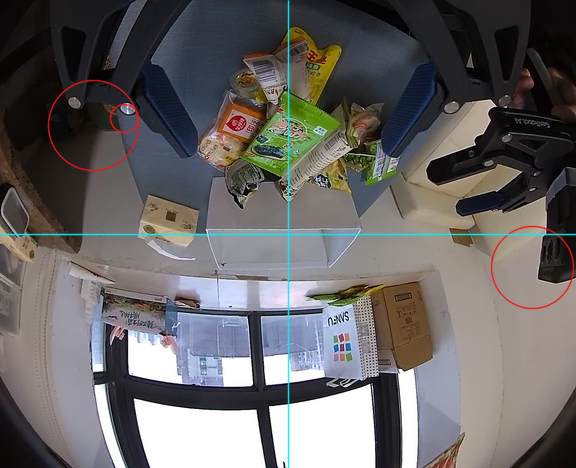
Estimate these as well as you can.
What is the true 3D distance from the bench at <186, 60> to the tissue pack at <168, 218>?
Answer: My estimate is 33.2 cm.
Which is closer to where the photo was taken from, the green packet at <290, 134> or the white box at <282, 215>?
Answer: The closer one is the green packet.
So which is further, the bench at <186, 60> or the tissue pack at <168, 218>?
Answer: It would be the tissue pack.
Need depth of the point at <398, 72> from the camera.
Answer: About 25.5 cm from the camera.
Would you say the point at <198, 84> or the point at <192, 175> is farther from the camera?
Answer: The point at <192, 175> is the farther one.
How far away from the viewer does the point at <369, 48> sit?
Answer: Somewhere near 22.6 cm.
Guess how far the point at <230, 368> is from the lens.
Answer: It's about 88.2 cm away.
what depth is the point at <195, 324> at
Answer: That's 95.0 cm.
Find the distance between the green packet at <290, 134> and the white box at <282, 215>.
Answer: roughly 16.1 cm
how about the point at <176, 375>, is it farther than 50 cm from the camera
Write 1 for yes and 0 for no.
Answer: 1
